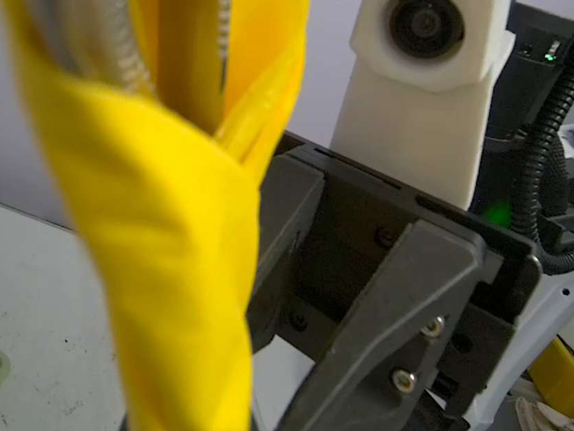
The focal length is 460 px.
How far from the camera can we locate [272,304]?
0.180 m

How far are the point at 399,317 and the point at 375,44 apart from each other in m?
0.071

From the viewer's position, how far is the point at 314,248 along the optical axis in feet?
0.602

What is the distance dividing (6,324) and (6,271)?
0.093m

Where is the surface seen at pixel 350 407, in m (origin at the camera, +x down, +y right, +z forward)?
(0.050, 0.016, 0.148)

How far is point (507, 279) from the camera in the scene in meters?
0.172

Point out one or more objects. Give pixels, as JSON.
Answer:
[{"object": "roll", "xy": [179, 273]}]

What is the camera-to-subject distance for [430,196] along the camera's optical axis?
6.99 inches

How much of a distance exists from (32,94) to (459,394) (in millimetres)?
173

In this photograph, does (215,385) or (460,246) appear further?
(460,246)

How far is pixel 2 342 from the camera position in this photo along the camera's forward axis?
20.41 inches

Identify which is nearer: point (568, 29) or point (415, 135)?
point (415, 135)

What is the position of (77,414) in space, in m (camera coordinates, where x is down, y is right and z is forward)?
(0.200, -0.228, 0.501)

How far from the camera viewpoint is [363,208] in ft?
0.556

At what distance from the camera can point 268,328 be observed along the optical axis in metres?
0.186

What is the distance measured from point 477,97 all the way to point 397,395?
0.088m

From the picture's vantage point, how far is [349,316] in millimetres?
134
